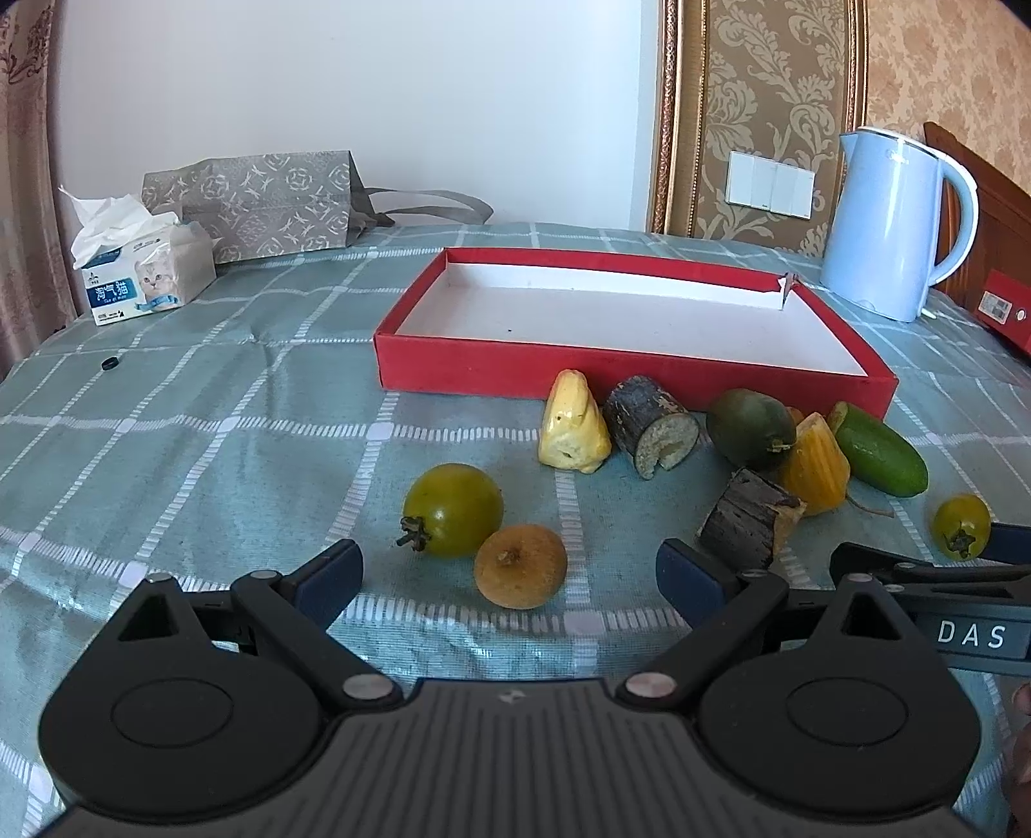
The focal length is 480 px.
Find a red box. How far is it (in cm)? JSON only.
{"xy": [491, 321], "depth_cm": 33.8}
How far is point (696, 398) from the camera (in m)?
0.243
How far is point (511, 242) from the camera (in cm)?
53.5
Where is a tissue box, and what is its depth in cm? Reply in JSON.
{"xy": [159, 272], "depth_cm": 36.2}
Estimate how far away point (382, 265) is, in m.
0.461
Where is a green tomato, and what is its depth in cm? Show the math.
Pixel: (452, 510)
Edge pixels: (405, 499), (500, 522)
Apparent size = √((500 - 405)² + (522 - 499)²) = 98 px
Actual size ≈ 3.3 cm
Depth = focal length × actual size / apparent size = 480 × 3.3 / 98 = 16.2 cm
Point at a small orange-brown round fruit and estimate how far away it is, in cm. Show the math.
Pixel: (520, 565)
Edge pixels: (474, 566), (566, 566)
Apparent size = 566 - 474 = 92 px
Actual size ≈ 2.9 cm
Depth = focal length × actual size / apparent size = 480 × 2.9 / 92 = 15.1 cm
